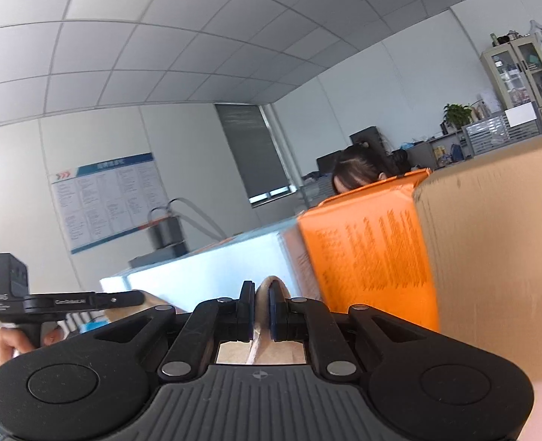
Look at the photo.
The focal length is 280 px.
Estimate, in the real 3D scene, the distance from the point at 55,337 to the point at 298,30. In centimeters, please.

311.8 cm

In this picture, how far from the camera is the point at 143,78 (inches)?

90.0 in

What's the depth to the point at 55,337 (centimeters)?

22.0 cm

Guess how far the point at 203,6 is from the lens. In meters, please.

1.657 m

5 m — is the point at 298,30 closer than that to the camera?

Yes

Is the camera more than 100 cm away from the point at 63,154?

Yes

